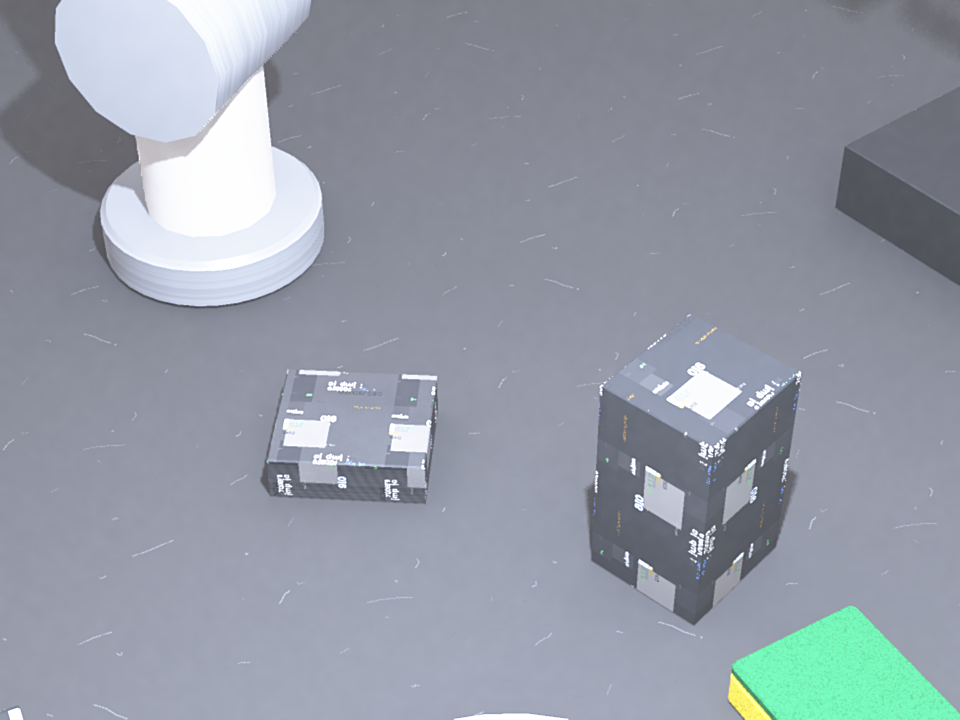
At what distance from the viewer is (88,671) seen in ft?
2.923

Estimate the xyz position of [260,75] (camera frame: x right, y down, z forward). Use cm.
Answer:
(-12.9, -16.7, 106.5)

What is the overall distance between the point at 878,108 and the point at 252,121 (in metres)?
0.457

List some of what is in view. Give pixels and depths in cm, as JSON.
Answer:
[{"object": "box", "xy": [692, 465], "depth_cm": 84.5}]

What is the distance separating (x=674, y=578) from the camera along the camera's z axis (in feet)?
2.955

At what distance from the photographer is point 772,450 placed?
88.5cm

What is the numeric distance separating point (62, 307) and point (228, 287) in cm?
10.4

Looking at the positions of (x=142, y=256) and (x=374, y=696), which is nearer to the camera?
(x=374, y=696)

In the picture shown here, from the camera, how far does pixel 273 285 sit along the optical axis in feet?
3.624

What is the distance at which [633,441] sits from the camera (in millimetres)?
867

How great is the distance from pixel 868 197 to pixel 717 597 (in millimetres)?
342

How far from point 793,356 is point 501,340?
173mm

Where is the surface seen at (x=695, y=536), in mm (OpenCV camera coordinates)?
(104, 85, 871)

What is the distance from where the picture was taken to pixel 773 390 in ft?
2.817

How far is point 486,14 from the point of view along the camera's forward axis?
136.1 cm

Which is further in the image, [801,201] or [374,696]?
[801,201]

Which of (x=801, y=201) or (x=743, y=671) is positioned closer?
(x=743, y=671)

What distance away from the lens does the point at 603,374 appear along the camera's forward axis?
1.054 meters
